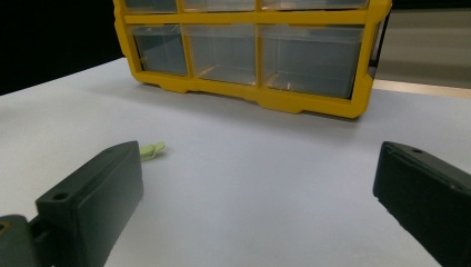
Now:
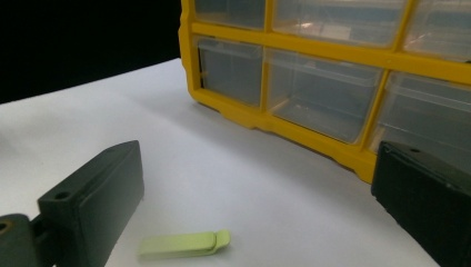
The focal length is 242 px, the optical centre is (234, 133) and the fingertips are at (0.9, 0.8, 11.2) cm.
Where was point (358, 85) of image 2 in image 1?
[242, 37]
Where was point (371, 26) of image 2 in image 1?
out of view
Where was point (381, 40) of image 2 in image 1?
[248, 6]
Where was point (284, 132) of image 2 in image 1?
[209, 89]
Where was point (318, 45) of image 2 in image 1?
[214, 15]
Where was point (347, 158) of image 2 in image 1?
[251, 94]
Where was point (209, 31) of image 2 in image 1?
[139, 20]
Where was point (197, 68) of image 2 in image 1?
[135, 53]
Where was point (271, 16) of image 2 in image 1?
[181, 0]
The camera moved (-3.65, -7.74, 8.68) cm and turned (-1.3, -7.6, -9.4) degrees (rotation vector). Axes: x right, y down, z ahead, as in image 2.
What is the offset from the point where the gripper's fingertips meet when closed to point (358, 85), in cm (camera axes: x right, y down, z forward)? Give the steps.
In image 1: (242, 37)
Lens distortion: small
Without the rotation = (242, 37) rotated by (1.3, 7.6, 9.4) degrees = (291, 34)
Disparity in x = 291 − 358 = -67 px
Pixels from centre = 291 − 234 = 57 px
Depth = (focal length × move right − pixels from centre × move ahead) / disparity = (242 × (-3.65) − 57 × 8.68) / (-67) = (-883.3 − 494.76) / (-67) = -1378.06 / (-67) = 20.6 cm
Right of the camera = (x − centre x) × depth / focal length = (358 − 234) × 20.6 / 242 = 10.6 cm
Down from the camera = (y − centre y) × depth / focal length = (85 − 133) × 20.6 / 242 = -4.1 cm
Offset = (right, down, depth) − fingertips = (10.6, -4.1, 20.6) − (0.9, 0.8, 11.2) = (9.7, -4.9, 9.4) cm
Would closing now pinch that exact spot? no
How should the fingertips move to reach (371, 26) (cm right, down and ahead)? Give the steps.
In image 1: out of view, so can't triangulate
Estimated depth ≈ 19.1 cm
Right of the camera ≈ 10.9 cm
Down from the camera ≈ -8.6 cm
Offset = (right, down, depth) − fingertips = (10.9, -8.6, 19.1) − (0.9, 0.8, 11.2) = (10.0, -9.4, 7.9) cm
Would closing now pinch that exact spot? no
